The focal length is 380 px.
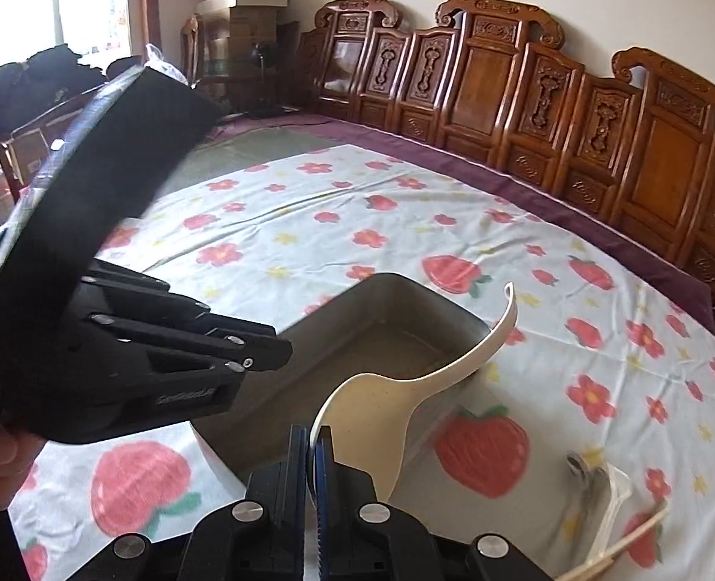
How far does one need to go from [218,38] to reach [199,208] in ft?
5.360

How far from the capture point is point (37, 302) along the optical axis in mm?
70

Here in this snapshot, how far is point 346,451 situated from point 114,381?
0.087m

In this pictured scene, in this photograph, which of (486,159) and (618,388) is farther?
(486,159)

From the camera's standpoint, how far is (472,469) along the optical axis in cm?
23.6

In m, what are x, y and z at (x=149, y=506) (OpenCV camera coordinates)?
(-0.132, 0.136, 0.186)

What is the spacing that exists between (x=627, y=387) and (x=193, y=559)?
41.1 centimetres

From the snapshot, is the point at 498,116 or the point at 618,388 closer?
the point at 618,388

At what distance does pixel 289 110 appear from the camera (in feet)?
5.697

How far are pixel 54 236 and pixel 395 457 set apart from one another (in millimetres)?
144

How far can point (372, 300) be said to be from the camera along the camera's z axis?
328 millimetres

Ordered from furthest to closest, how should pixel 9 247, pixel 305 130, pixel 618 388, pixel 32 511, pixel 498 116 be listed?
pixel 305 130
pixel 498 116
pixel 618 388
pixel 32 511
pixel 9 247

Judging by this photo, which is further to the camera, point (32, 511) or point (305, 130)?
point (305, 130)

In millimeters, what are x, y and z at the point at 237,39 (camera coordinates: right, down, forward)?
(-547, -1313, 1550)

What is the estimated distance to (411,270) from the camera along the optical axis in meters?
0.429

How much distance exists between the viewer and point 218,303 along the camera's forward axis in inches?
13.92

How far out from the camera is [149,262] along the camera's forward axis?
1.331ft

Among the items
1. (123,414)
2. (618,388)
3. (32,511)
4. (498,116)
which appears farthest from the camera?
(498,116)

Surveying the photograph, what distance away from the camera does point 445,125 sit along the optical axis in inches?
52.47

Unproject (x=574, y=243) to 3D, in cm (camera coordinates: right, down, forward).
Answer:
(36.6, -8.9, 55.9)

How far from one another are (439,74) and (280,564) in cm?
157.0

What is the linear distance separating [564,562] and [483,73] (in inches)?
56.71

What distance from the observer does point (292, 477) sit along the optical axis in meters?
0.089
